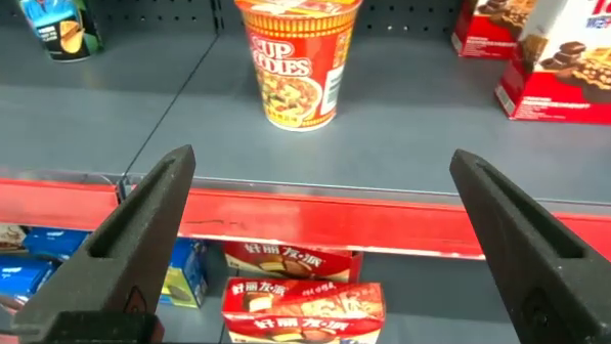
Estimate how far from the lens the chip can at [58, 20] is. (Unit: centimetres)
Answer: 38.4
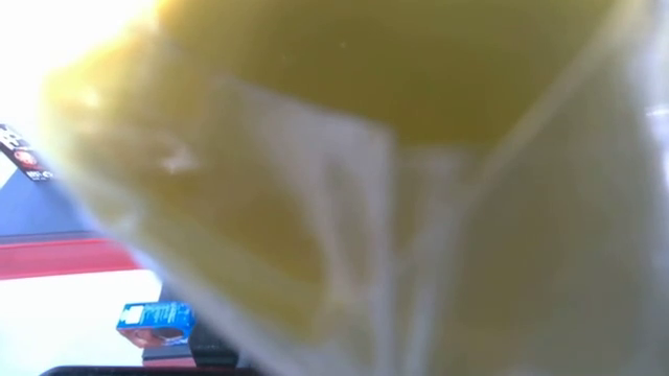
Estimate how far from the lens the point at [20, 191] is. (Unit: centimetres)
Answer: 38.6
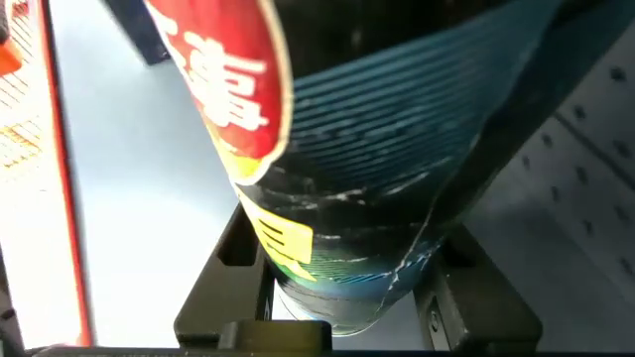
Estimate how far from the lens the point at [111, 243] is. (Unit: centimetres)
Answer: 24.9
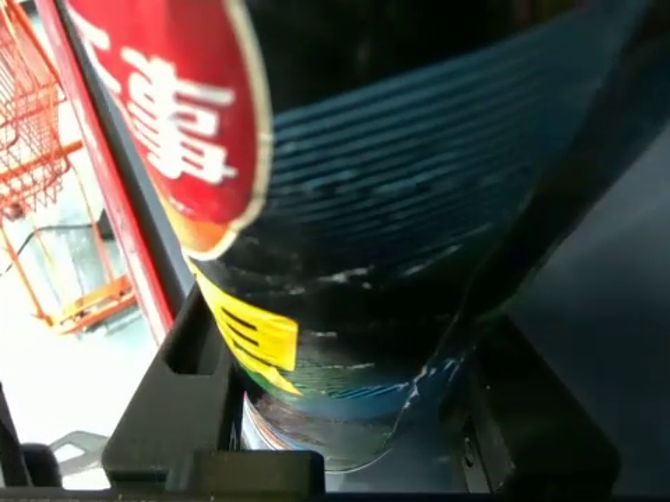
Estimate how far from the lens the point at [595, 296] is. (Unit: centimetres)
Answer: 23.6
